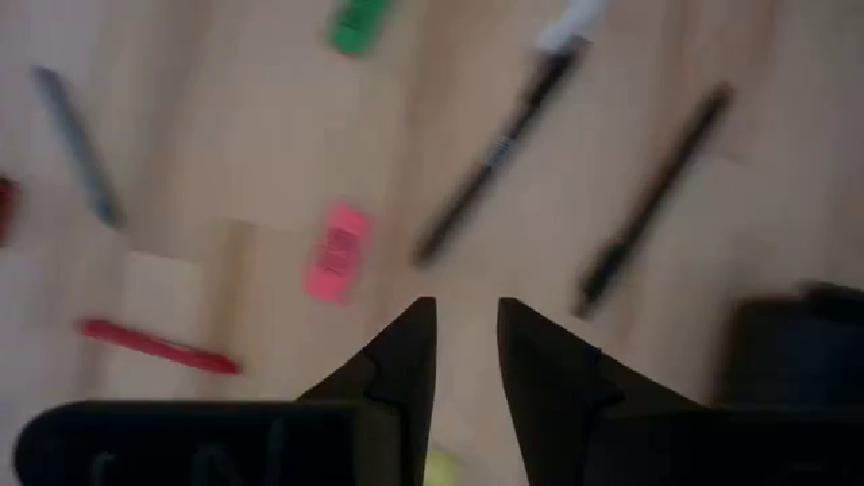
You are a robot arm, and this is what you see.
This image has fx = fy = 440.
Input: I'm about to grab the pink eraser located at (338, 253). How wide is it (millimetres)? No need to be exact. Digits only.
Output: 24
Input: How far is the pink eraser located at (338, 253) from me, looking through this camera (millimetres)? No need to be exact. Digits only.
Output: 227
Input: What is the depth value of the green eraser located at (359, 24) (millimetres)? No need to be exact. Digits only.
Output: 222
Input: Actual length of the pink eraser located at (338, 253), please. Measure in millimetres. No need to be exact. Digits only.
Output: 51
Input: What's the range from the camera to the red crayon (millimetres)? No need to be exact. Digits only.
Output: 226
